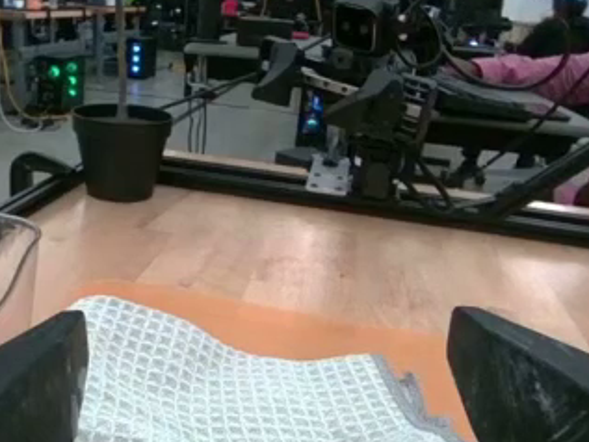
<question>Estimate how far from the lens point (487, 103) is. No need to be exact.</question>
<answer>113 centimetres</answer>
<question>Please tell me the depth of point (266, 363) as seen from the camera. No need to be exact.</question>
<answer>31 centimetres</answer>
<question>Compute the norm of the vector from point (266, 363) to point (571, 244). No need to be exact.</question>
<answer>55 centimetres</answer>
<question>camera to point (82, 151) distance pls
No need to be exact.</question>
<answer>68 centimetres</answer>
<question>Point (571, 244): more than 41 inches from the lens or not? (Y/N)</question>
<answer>N</answer>
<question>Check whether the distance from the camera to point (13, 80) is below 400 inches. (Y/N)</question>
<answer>Y</answer>
